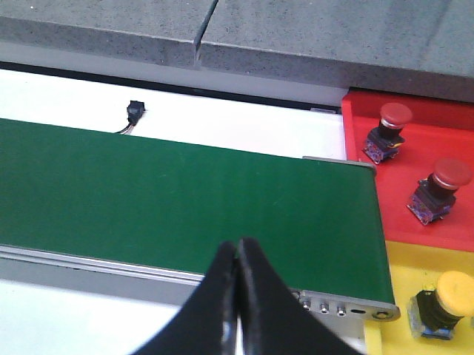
Would the yellow button at pixel <455, 290> have to move rightward in the picture to reach its centre?
Answer:
no
Is the claim 'the yellow button at pixel <455, 290> is nearer the camera than the red button at pixel <394, 112>' true?
Answer:
yes
Moving the red button at pixel <394, 112> the least distance sideways to touch a side border, which border, left or right, would it touch?
Answer:
right
To approach the red button at pixel <394, 112> from its side facing away from the gripper, should you come in from the right or left, in the camera's view?
Answer:
right
